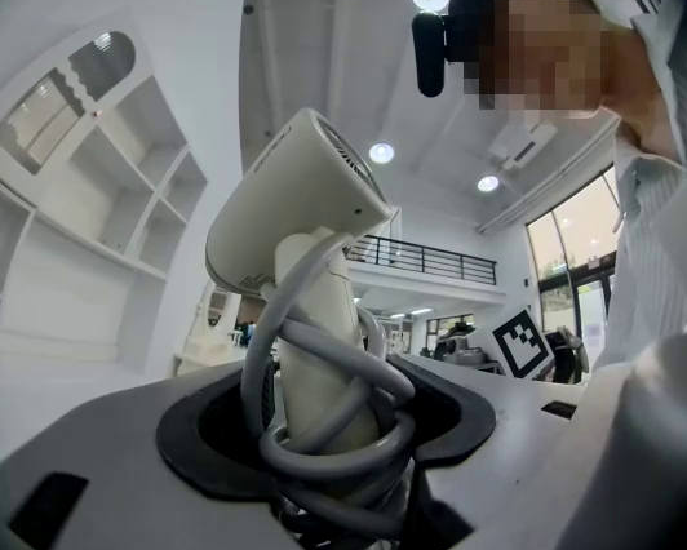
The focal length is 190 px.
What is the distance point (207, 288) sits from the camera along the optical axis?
60.99 inches

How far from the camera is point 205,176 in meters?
0.915

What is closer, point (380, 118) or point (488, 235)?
point (380, 118)

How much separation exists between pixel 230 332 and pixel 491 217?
7267 millimetres

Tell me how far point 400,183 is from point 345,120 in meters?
2.386

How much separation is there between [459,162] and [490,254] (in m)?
2.829

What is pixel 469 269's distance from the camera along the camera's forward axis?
4.989m

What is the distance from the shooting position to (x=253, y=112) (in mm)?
3688

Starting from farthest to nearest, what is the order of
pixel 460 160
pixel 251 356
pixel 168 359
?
1. pixel 460 160
2. pixel 168 359
3. pixel 251 356

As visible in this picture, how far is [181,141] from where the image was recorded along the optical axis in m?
0.656

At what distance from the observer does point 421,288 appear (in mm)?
4639

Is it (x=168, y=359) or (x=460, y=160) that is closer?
(x=168, y=359)

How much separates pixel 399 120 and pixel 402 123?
96mm

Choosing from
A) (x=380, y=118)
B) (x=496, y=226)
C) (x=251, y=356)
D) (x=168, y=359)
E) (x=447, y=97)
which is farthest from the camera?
(x=496, y=226)

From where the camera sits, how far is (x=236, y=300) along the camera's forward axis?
2.233 m

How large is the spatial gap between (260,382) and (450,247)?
595.2 cm

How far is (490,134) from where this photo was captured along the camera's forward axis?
136.66 inches

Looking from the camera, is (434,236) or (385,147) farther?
(434,236)

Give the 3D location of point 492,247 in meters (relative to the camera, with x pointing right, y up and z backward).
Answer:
(4.606, 0.789, -5.301)

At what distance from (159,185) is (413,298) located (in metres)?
5.483

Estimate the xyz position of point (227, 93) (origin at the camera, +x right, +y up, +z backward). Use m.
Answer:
(-0.889, 1.440, -1.027)

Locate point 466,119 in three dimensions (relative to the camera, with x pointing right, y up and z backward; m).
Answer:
(2.865, 3.420, -3.301)

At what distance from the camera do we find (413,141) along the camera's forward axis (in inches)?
163.63
